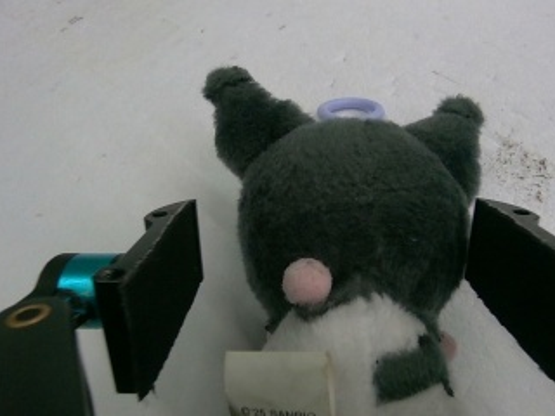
(1) Compute the depth of the dark plush toy at pixel (356, 234) in camera coordinates. (in millimetres) A rough figure will do. Digits only.
Solution: 79
(2) Compute the depth of the spot at (228, 40) in camera coordinates. (in millimetres) A rough figure will do. Digits only.
Solution: 201
(3) Compute the depth of the spot at (437, 252) in camera coordinates. (in millimetres) A rough figure will do. Digits only.
Solution: 83
(4) Compute the depth of the spot at (283, 337) in camera coordinates. (in millimetres) A rough figure will do. Digits only.
Solution: 67
(5) Compute the depth of the spot at (104, 65) in camera coordinates. (in millimetres) A rough figure will do. Digits only.
Solution: 203
(6) Compute the depth of the spot at (150, 113) in camera coordinates. (in millimetres) A rough figure will do. Digits only.
Solution: 179
(7) Estimate, in the real 3D scene, the distance from the spot at (228, 40) to the dark plush toy at pixel (356, 234). (in millimetres) A rough figure will do. Digits only.
Solution: 160
(8) Report the depth value at the spot at (488, 87). (in millimetres) A rough figure will do. Digits only.
Solution: 161
